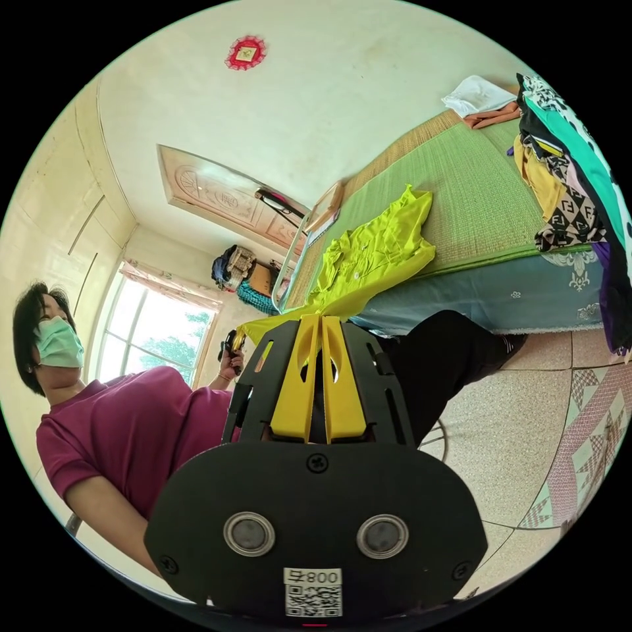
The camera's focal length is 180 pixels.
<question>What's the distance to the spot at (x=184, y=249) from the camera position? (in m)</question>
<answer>The z-distance from the camera to the spot at (x=184, y=249) is 2.61 metres.</answer>
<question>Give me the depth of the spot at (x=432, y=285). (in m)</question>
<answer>Seen from the camera, the spot at (x=432, y=285) lies at a depth of 0.37 metres.</answer>
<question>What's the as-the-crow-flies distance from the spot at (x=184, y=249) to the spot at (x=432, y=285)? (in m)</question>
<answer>Between the spot at (x=184, y=249) and the spot at (x=432, y=285), the distance is 3.60 metres.</answer>
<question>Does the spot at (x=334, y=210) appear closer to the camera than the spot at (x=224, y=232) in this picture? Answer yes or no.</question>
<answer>Yes.</answer>
